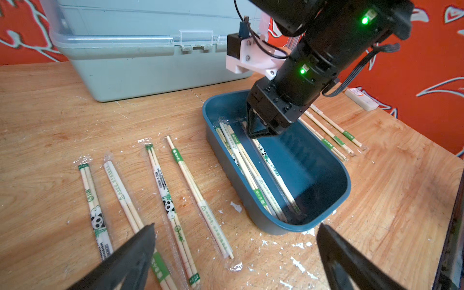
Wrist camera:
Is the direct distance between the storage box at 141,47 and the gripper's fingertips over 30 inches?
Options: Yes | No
No
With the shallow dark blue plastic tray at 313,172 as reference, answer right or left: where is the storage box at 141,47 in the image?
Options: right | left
left
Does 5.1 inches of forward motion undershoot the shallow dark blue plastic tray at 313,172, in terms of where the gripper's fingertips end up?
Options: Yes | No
Yes
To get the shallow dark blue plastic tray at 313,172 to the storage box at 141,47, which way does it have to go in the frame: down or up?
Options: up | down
up
